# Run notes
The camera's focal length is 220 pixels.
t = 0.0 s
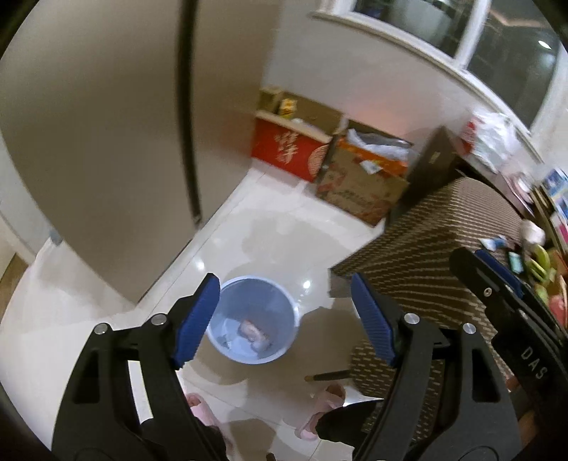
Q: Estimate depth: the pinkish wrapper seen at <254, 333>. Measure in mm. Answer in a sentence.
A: Its depth is about 683 millimeters.
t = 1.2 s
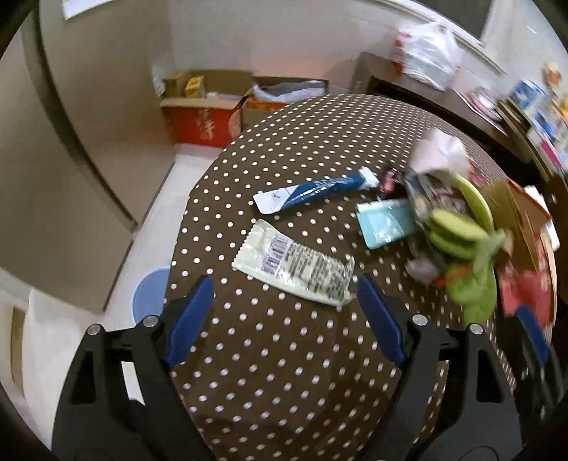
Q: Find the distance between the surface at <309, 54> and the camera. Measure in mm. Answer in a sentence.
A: I'd estimate 827 millimeters.
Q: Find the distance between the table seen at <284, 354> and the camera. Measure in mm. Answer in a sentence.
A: I'd estimate 113 millimeters.
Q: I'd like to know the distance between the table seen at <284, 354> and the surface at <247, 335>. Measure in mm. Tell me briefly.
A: Best guess: 25 millimeters.
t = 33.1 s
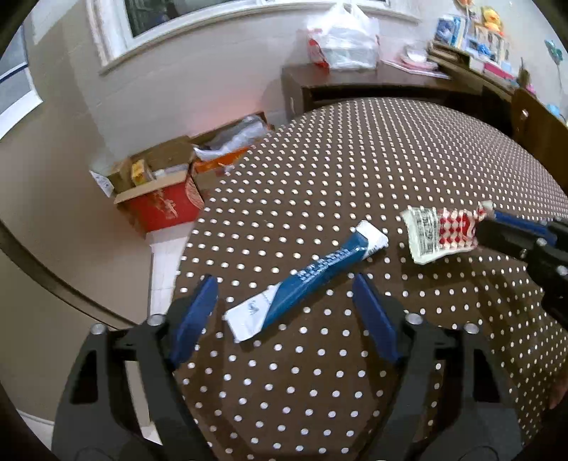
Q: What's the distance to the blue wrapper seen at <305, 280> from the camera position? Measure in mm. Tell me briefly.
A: 112 millimeters.
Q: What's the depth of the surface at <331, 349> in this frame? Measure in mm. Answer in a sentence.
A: It's about 95 millimeters away.
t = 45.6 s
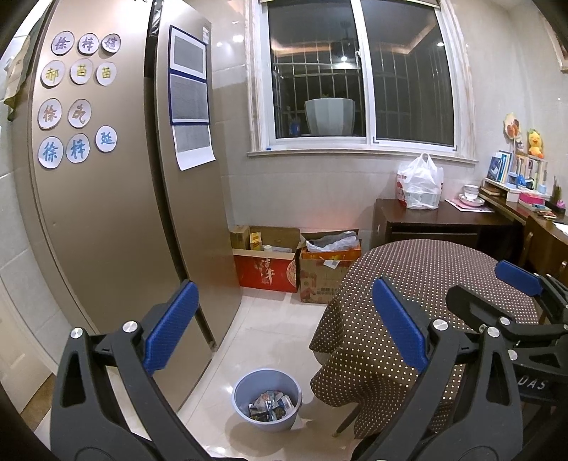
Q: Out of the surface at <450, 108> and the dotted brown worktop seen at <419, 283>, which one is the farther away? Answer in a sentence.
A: The more distant is the surface at <450, 108>.
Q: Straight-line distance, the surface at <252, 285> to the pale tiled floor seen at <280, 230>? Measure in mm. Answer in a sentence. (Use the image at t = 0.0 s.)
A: It comes to 449 millimeters.
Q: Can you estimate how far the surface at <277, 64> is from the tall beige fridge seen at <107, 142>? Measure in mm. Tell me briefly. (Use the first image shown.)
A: Straight line: 1097 millimeters.
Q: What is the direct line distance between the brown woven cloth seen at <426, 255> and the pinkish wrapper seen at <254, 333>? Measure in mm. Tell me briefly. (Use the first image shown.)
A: Just about 632 millimeters.
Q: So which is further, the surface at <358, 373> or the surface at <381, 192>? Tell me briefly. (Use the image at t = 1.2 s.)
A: The surface at <381, 192>.
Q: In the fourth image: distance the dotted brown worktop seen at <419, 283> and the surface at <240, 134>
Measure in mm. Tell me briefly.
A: ~1340 millimeters
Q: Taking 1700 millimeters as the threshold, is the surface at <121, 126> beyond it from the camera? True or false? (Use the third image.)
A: False.
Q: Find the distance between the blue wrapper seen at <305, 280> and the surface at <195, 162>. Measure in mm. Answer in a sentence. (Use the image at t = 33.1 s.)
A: It's about 911 millimeters.
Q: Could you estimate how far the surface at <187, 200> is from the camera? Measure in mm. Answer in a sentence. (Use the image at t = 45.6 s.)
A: I'd say 816 millimeters.
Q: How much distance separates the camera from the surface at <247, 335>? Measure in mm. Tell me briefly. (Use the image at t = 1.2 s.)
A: Looks like 117 millimeters.
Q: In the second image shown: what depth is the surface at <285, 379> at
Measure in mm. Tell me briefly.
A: About 104 millimeters.
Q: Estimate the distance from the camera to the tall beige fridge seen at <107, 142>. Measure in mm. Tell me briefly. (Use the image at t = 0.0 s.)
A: Roughly 313 millimeters from the viewpoint.
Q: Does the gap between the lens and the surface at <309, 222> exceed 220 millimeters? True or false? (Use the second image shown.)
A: False.
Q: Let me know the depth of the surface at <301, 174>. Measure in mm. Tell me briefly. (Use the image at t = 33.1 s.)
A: Roughly 187 millimeters from the viewpoint.
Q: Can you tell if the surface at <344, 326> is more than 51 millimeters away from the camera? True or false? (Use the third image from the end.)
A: True.
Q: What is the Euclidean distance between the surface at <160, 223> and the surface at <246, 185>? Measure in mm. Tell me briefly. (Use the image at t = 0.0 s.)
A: Around 606 millimeters, point to point.
